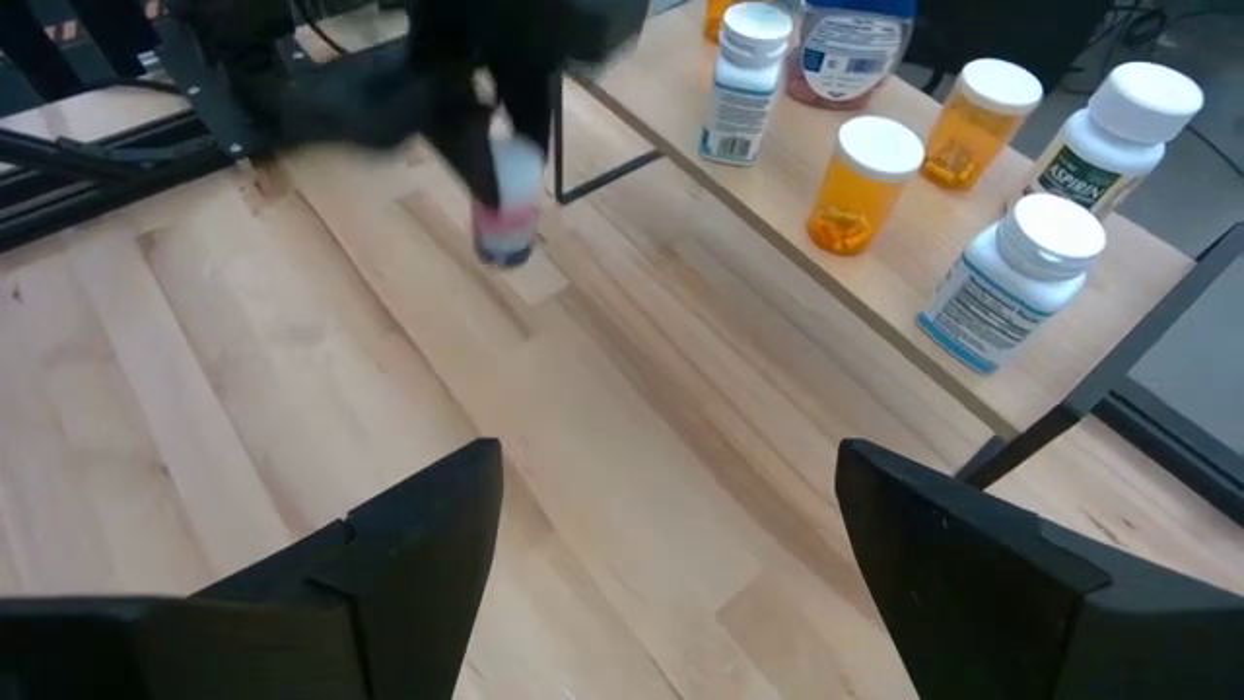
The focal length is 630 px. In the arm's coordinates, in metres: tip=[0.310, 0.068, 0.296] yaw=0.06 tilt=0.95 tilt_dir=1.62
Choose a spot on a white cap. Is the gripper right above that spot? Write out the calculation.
White cap: pixel (1147, 100)
Spot straight below the gripper: (624, 681)
Error right in the image ≈ 0.256 m
Error up in the image ≈ 0.235 m
Image right, in the arm's axes = (cos(yaw), sin(yaw)) = (cos(0.06), sin(0.06)) = (0.998, 0.060)
Image up, in the arm's axes = (-sin(yaw), cos(yaw)) = (-0.060, 0.998)
Move = error right · image right + error up · image up = 0.256 · (0.998, 0.060) + 0.235 · (-0.060, 0.998) = (0.241, 0.250) m
New position = tip + move = (0.310, 0.068) + (0.241, 0.250) = (0.551, 0.318) m
Distance to move = √(0.241² + 0.250²) = 0.347 m
Lined up (within 0.02 m)? 0.347 ≥ 0.02, so no
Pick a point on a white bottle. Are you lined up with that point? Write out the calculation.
White bottle: pixel (1017, 275)
Spot straight below the gripper: (624, 681)
Error right in the image ≈ 0.172 m
Error up in the image ≈ 0.142 m
Image right, in the arm's axes = (cos(yaw), sin(yaw)) = (cos(0.06), sin(0.06)) = (0.998, 0.060)
Image up, in the arm's axes = (-sin(yaw), cos(yaw)) = (-0.060, 0.998)
Move = error right · image right + error up · image up = 0.172 · (0.998, 0.060) + 0.142 · (-0.060, 0.998) = (0.163, 0.152) m
New position = tip + move = (0.310, 0.068) + (0.163, 0.152) = (0.473, 0.220) m
Distance to move = √(0.163² + 0.152²) = 0.223 m
Lined up (within 0.02 m)? 0.223 ≥ 0.02, so no
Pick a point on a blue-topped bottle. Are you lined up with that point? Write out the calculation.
Blue-topped bottle: pixel (844, 59)
Spot straight below the gripper: (624, 681)
Error right in the image ≈ 0.141 m
Error up in the image ≈ 0.347 m
Image right, in the arm's axes = (cos(yaw), sin(yaw)) = (cos(0.06), sin(0.06)) = (0.998, 0.060)
Image up, in the arm's axes = (-sin(yaw), cos(yaw)) = (-0.060, 0.998)
Move = error right · image right + error up · image up = 0.141 · (0.998, 0.060) + 0.347 · (-0.060, 0.998) = (0.120, 0.355) m
New position = tip + move = (0.310, 0.068) + (0.120, 0.355) = (0.430, 0.423) m
Distance to move = √(0.120² + 0.355²) = 0.375 m
Lined up (within 0.02 m)? 0.375 ≥ 0.02, so no
